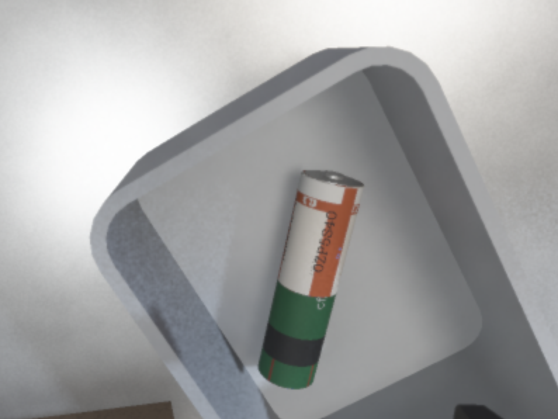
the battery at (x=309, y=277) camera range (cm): 16.1
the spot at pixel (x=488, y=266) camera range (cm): 14.7
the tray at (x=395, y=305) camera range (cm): 18.6
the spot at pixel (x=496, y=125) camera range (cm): 17.6
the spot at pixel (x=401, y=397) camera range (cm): 18.6
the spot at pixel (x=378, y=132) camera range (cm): 17.0
